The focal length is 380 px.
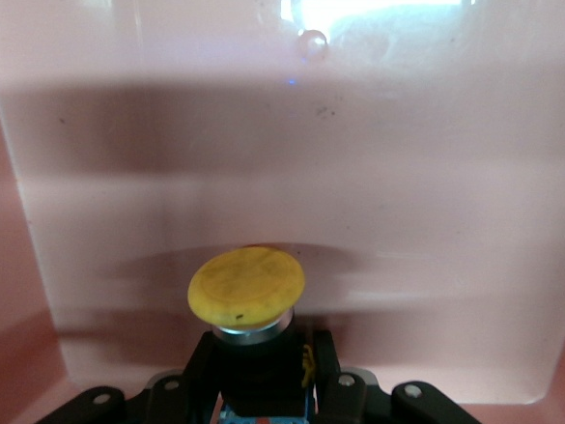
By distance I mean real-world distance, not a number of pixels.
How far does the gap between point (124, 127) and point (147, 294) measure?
6.8 centimetres

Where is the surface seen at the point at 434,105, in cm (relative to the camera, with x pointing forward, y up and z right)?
(12.1, 3.5, 5.0)

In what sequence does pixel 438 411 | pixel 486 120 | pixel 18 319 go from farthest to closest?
pixel 18 319, pixel 486 120, pixel 438 411

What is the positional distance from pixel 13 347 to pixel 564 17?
0.22m

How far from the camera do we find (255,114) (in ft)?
0.41

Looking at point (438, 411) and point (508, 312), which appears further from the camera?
point (508, 312)

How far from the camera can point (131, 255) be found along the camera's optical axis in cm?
14.8

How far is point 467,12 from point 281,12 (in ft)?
0.18

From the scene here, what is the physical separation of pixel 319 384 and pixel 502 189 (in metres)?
0.09

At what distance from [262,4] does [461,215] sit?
9.8 centimetres

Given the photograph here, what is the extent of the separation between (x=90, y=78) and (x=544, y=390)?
0.22m

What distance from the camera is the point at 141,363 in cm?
16.8

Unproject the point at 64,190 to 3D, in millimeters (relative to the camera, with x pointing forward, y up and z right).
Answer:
(140, 8, -81)

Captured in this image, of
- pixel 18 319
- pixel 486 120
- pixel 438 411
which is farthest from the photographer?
pixel 18 319

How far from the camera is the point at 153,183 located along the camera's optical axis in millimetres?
137

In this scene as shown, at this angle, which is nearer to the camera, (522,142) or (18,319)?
(522,142)

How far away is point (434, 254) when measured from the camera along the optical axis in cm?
14.0

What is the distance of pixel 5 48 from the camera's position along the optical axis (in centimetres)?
12.3

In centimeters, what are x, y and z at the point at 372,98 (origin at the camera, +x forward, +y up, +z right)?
(12.1, 3.7, 2.9)

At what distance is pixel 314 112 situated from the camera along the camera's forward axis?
0.12 metres

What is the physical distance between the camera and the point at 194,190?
13.7cm

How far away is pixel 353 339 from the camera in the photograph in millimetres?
156

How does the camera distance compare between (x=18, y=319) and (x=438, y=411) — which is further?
(x=18, y=319)
